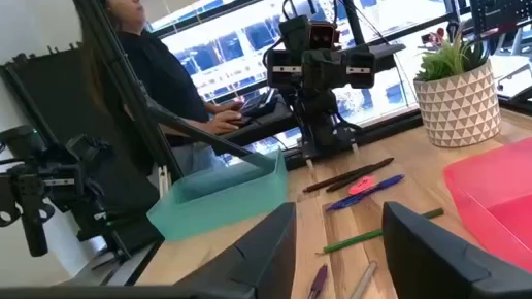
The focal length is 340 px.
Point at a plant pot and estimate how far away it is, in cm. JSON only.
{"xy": [457, 99], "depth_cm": 56.0}
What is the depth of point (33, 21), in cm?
269.9
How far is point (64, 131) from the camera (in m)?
2.528
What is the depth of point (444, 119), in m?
0.588
